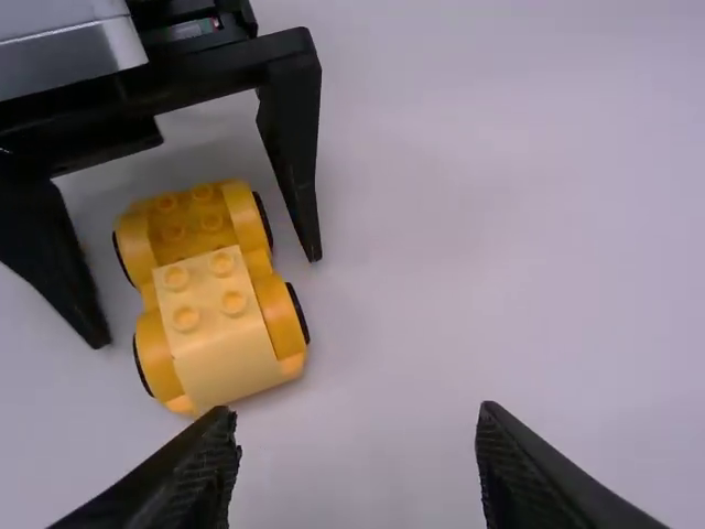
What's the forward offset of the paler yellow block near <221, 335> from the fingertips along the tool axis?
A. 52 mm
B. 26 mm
A
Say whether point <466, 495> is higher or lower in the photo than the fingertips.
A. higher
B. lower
B
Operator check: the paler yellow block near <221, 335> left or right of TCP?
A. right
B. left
B
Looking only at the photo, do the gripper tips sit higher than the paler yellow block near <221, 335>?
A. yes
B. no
B
